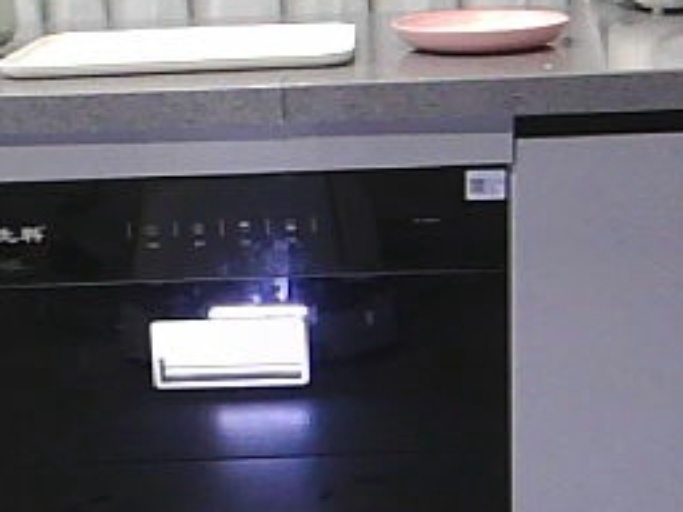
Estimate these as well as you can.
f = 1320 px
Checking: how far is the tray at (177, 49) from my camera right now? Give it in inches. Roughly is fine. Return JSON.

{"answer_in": 58}

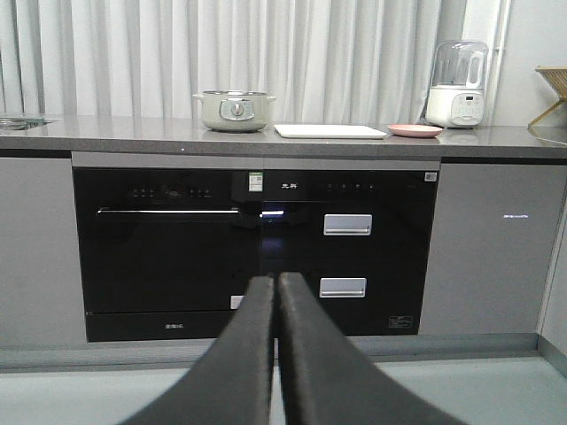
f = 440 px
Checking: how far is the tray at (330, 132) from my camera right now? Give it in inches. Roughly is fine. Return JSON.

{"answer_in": 65}

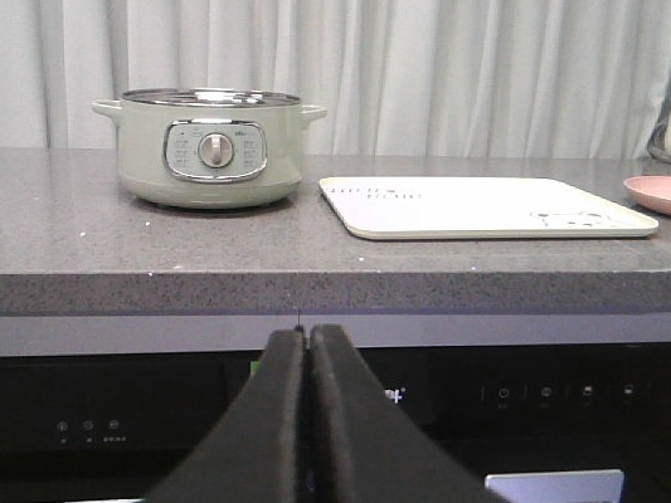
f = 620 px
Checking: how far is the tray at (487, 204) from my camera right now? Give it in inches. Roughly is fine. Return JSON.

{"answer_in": 34}

